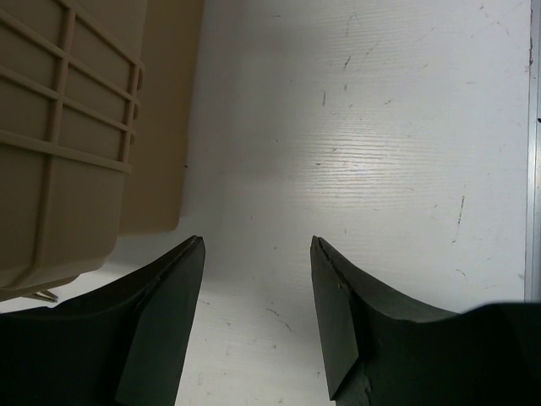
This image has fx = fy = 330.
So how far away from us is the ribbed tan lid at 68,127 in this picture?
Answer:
Around 13.3 cm.
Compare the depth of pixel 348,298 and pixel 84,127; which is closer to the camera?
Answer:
Pixel 348,298 is closest.
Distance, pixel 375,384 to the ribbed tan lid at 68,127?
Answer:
I'd say 14.1 cm.
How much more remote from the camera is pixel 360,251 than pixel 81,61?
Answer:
Depth difference is 19.6 cm.
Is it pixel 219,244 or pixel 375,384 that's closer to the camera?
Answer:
Closer: pixel 375,384
